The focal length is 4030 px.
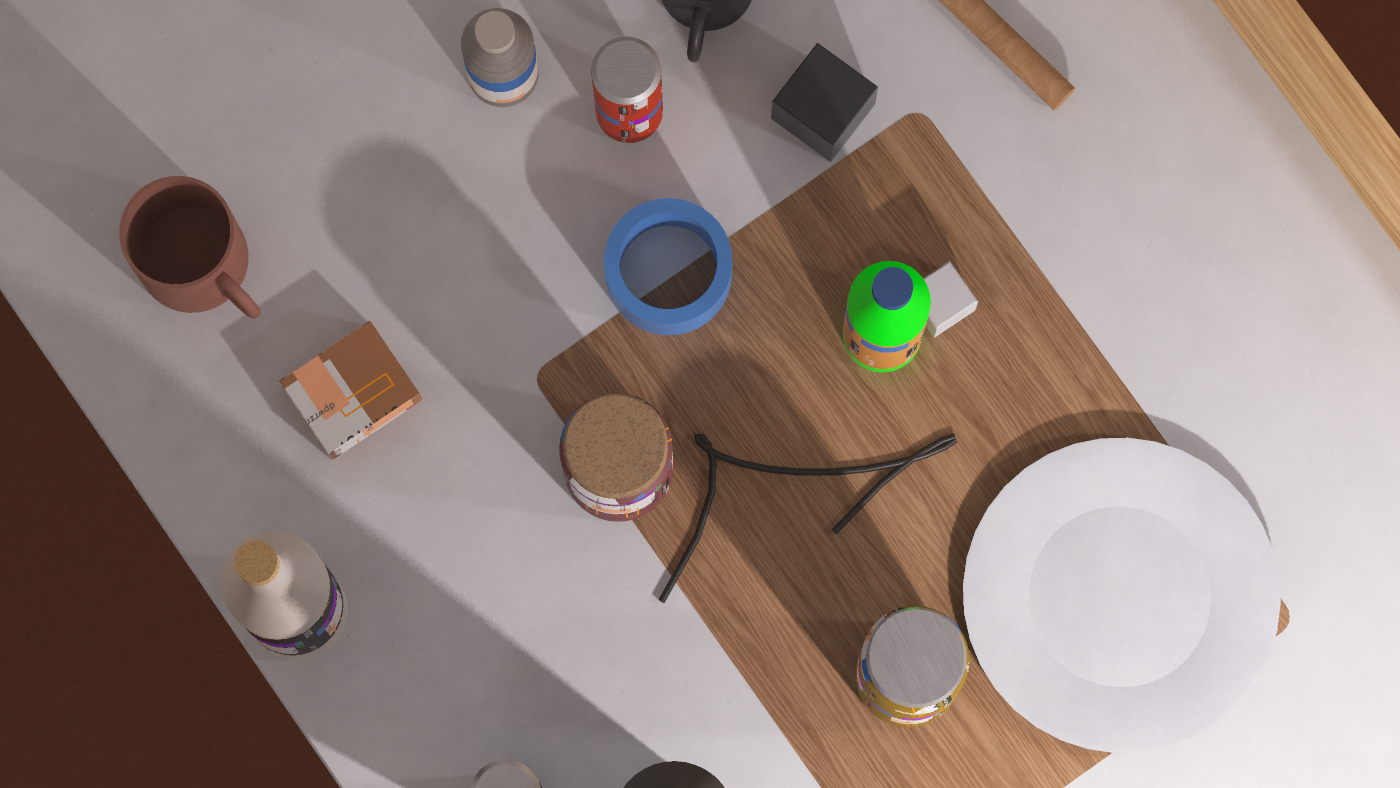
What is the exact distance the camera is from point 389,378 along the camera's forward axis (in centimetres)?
310.7

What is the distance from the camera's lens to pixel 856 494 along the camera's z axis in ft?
10.23

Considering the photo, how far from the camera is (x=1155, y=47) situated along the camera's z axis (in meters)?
3.18

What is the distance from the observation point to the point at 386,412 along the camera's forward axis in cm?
310.2

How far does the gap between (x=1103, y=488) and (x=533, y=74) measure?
0.55 metres

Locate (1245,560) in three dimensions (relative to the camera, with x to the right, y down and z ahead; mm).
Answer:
(420, 128, 3097)

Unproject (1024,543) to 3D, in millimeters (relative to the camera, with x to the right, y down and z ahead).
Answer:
(250, 115, 3104)

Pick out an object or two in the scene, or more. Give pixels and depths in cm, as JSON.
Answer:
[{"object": "mug", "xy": [186, 246], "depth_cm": 314.9}]

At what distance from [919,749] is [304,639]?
48.1cm

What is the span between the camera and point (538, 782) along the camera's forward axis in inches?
116.21

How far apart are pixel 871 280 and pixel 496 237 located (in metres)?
0.33

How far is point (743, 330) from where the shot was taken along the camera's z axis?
3.14 metres

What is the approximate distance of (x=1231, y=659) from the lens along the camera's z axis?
308.4 cm

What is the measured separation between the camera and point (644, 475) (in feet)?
9.85

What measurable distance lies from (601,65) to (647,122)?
91 millimetres
